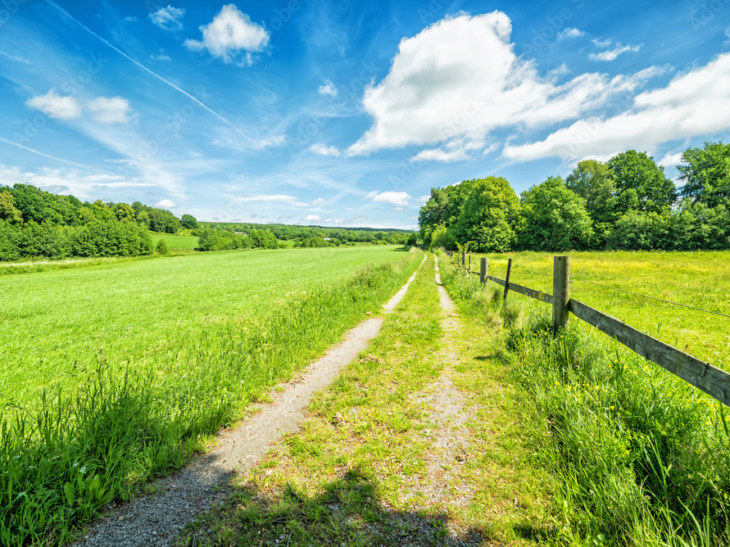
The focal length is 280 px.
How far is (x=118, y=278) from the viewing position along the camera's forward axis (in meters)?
30.4

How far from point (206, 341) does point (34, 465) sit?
4.77 metres

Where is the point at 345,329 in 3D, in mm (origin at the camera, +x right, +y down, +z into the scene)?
(-569, 1793, 8977)

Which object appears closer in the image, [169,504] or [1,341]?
[169,504]

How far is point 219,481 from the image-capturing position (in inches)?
124

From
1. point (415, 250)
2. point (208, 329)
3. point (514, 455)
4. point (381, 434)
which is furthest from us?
point (415, 250)

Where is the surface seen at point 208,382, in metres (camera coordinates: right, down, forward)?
(-2.48, 1.76, 4.68)

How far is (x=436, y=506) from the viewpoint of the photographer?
2.64 m

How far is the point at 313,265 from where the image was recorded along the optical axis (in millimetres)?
41255

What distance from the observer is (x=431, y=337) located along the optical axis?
7545 millimetres

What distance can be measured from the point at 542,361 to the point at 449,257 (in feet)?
96.8

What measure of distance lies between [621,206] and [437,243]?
34.8m

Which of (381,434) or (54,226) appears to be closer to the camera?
(381,434)

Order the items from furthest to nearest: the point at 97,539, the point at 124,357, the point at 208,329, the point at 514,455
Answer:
the point at 208,329 → the point at 124,357 → the point at 514,455 → the point at 97,539

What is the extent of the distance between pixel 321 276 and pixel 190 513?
24.8m

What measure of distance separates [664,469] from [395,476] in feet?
7.85

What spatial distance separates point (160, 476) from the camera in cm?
326

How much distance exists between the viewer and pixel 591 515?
211 centimetres

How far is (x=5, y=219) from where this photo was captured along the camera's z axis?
71142 millimetres

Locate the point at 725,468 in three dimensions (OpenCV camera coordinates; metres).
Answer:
(2.72, 1.47, 1.96)

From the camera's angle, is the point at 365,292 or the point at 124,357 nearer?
the point at 124,357

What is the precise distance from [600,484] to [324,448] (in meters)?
2.88

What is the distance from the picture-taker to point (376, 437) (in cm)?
372
